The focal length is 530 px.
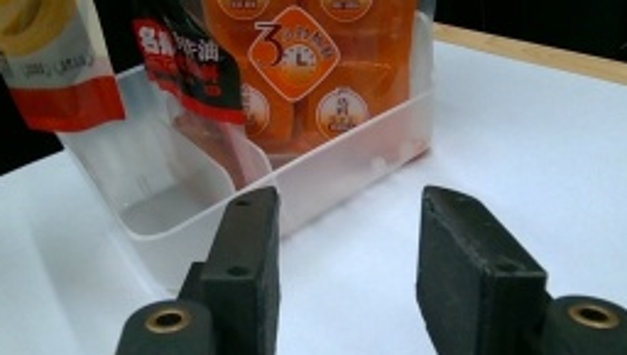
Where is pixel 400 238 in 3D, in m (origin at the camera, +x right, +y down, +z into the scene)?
(0.051, 0.036, 0.312)

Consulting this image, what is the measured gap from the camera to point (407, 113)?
13.50 inches

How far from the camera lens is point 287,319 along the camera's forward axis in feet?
0.905

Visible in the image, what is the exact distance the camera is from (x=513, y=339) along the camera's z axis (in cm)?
7.4

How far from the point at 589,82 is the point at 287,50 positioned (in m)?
0.246

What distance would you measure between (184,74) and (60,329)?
0.535 ft

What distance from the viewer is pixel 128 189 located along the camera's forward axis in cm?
39.1

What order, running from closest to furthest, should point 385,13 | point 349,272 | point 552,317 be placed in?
point 552,317 < point 349,272 < point 385,13

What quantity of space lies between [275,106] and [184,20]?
0.334ft

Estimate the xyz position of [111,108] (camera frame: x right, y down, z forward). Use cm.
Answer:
(-9.1, -3.1, 23.8)

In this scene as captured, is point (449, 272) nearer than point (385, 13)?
Yes

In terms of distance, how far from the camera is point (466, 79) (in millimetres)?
468

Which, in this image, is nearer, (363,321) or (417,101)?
(363,321)

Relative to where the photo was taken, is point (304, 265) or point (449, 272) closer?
point (449, 272)

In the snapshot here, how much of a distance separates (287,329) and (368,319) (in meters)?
0.041

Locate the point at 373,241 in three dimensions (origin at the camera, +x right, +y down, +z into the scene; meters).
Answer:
(0.035, 0.038, 0.315)

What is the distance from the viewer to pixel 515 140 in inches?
14.78

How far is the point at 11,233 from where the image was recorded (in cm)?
39.4

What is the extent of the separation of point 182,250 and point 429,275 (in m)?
0.208

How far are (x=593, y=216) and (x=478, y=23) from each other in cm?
138.7

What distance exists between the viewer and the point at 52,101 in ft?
0.763

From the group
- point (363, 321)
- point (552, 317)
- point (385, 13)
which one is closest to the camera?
point (552, 317)

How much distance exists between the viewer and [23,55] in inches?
8.82
